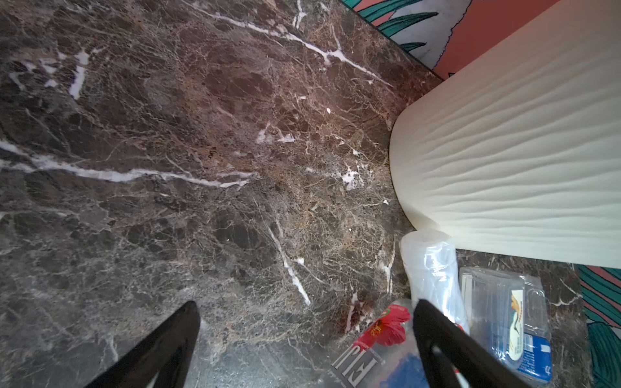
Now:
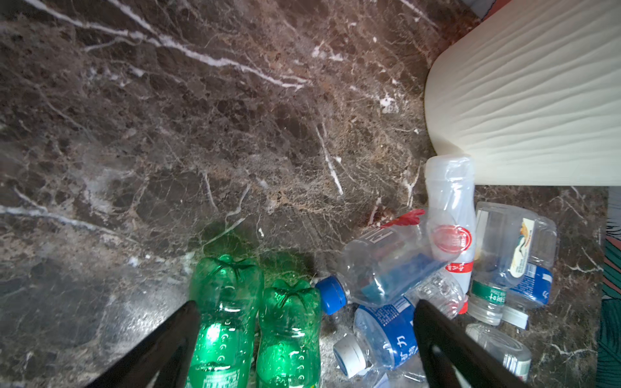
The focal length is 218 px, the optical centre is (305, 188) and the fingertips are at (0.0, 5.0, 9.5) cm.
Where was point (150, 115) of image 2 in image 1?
[13, 276]
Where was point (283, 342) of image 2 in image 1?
out of view
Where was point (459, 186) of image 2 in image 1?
[442, 274]
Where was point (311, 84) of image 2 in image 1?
[258, 176]
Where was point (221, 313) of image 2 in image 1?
out of view
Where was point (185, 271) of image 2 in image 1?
out of view
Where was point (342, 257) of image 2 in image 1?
out of view
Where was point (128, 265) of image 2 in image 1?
out of view
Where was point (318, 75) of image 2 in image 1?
[266, 163]
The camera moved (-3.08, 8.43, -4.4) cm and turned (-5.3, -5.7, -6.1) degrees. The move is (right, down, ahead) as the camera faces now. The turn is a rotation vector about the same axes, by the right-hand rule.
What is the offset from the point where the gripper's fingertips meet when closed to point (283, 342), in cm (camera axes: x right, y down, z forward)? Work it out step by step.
Same point in image 1: out of view, so can't triangulate
Estimated depth ≈ 18.6 cm
Right of the camera ≈ -1.8 cm
Down from the camera ≈ 12.3 cm
Offset = (right, down, depth) − fingertips = (-1.8, 12.3, 18.6) − (0.0, 5.0, 9.5) = (-1.8, 7.3, 9.1) cm
Between the fingers? no
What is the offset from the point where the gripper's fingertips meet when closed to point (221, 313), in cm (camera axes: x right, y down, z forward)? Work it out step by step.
Same point in image 1: out of view, so can't triangulate
Estimated depth ≈ 16.4 cm
Right of the camera ≈ -6.3 cm
Down from the camera ≈ 8.9 cm
Offset = (right, down, depth) − fingertips = (-6.3, 8.9, 16.4) − (0.0, 5.0, 9.5) = (-6.3, 3.9, 6.9) cm
Between the fingers? no
